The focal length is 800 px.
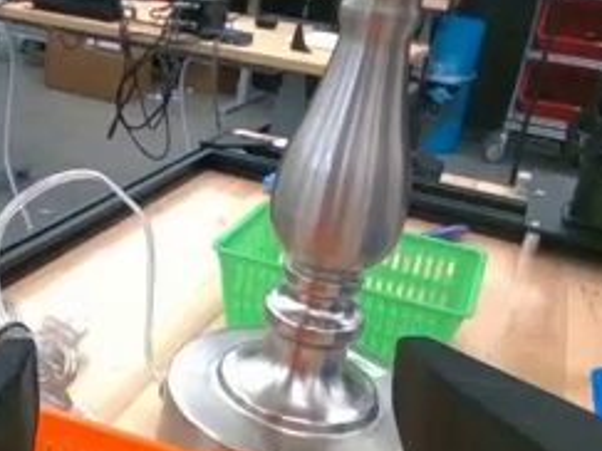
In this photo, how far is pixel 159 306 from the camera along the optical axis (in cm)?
51.6

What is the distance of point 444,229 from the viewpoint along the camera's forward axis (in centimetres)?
76.0

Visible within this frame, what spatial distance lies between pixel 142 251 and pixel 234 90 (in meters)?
2.783

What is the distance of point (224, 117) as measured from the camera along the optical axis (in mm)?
3207

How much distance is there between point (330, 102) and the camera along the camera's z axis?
341mm

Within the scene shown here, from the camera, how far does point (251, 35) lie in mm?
2251

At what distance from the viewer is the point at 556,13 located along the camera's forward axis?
3769 mm

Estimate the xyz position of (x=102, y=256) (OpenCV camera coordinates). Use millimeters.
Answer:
(-142, 22, 559)

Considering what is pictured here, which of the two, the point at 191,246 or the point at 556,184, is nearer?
the point at 191,246

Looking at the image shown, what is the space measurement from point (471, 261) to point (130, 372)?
234mm

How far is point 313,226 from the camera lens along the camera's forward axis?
345mm

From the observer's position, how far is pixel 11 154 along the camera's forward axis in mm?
2864

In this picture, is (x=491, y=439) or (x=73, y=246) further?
(x=73, y=246)

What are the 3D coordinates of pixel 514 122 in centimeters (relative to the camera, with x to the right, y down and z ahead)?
(92.4, -45.9, 383.4)

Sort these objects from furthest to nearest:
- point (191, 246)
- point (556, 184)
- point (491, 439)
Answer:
point (556, 184) > point (191, 246) > point (491, 439)

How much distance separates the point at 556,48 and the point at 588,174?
3.254 metres

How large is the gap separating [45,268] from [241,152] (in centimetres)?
34.8

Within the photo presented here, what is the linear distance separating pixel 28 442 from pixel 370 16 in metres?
0.263

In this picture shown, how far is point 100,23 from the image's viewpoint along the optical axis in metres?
2.026

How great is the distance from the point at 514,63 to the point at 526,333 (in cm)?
339.7

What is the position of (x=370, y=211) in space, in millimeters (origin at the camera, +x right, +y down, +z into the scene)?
(27, -6, 342)

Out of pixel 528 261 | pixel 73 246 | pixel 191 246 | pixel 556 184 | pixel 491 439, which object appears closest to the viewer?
pixel 491 439

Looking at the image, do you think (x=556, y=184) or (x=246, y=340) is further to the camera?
(x=556, y=184)
